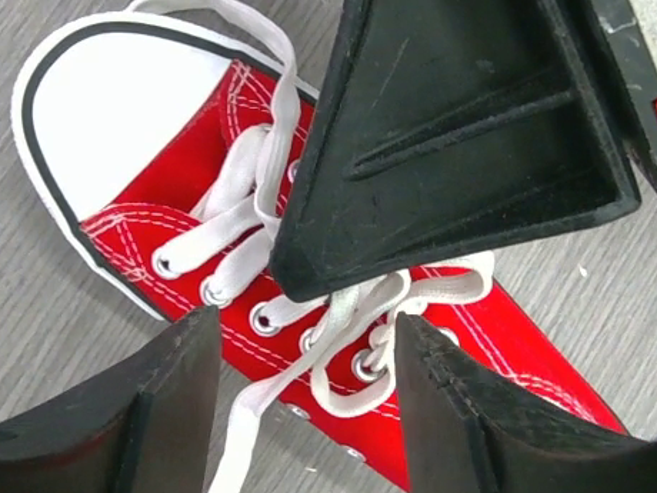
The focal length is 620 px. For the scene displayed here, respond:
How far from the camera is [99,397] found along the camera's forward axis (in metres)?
0.090

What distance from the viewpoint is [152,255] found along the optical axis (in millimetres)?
174

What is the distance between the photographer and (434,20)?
0.371 ft

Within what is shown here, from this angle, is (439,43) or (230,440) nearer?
(439,43)

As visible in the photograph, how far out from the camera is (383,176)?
129 mm

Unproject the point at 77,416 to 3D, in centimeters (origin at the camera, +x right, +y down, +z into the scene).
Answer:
(-3.4, 2.3, 8.3)

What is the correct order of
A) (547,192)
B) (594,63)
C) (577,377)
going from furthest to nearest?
(577,377), (547,192), (594,63)

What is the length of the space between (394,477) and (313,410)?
0.102 feet

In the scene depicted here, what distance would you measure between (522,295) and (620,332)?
0.043m

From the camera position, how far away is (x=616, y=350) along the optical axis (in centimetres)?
24.1

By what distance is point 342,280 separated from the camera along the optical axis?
143mm

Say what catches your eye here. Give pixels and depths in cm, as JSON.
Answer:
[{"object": "red shoe", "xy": [139, 213], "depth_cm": 17.3}]

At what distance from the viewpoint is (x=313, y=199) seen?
135mm

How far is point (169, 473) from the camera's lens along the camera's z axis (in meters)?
0.098

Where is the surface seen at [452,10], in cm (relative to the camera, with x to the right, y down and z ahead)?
(2.2, -4.3, 11.2)

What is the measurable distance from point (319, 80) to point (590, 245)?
122 mm

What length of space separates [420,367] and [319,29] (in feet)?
0.515

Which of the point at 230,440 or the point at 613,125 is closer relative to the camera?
the point at 613,125
